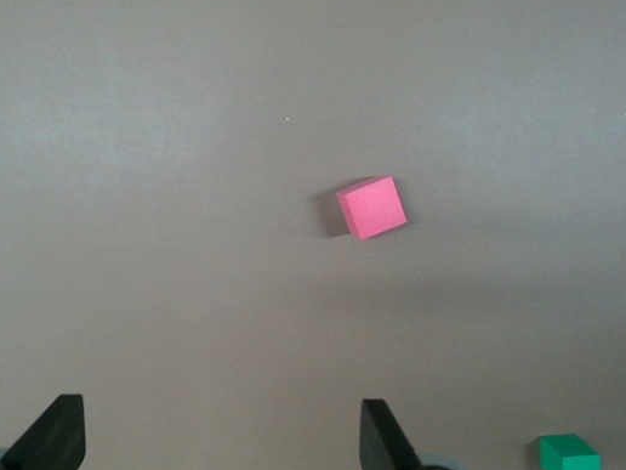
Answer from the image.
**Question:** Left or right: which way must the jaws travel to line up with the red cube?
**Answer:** Right, I think.

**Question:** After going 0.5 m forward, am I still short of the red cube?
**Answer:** No

